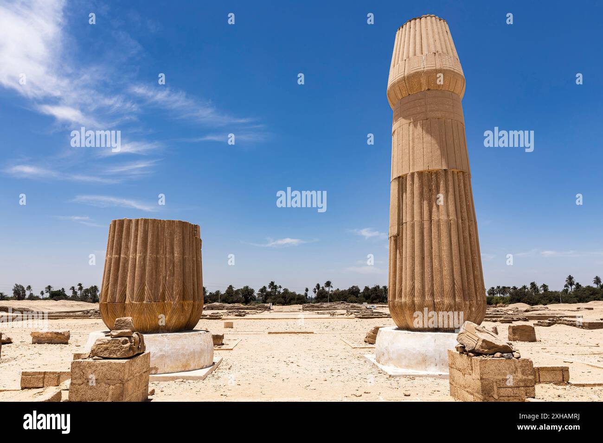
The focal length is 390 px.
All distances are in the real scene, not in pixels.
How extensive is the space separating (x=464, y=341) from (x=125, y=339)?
5267mm

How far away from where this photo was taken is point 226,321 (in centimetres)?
2572

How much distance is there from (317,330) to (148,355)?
16967mm

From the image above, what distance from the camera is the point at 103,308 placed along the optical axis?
891 cm

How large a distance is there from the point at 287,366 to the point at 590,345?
12201mm

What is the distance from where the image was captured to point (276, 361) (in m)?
11.2

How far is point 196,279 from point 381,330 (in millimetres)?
4975

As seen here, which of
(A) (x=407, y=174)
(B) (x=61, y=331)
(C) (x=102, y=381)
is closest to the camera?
(C) (x=102, y=381)

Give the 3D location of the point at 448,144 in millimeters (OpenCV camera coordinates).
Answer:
(3795, -1990, 10141)

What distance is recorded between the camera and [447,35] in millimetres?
10844

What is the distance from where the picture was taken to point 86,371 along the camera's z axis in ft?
18.5

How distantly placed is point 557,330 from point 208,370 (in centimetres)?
2014

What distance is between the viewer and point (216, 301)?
7000 cm

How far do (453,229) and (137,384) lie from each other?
762cm

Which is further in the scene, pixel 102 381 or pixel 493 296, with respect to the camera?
pixel 493 296

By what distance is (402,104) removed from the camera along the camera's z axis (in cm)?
1092

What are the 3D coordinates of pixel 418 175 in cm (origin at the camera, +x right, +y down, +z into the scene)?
(304, -120, 1024)

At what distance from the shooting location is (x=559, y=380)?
7746 mm

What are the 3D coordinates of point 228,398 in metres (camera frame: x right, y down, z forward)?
(-1.25, 3.03, 6.71)

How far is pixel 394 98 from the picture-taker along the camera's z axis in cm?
1119

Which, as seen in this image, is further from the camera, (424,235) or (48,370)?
(424,235)

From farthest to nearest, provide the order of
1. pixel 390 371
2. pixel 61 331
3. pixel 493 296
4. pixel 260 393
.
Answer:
pixel 493 296 → pixel 61 331 → pixel 390 371 → pixel 260 393

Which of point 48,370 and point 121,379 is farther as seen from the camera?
point 48,370
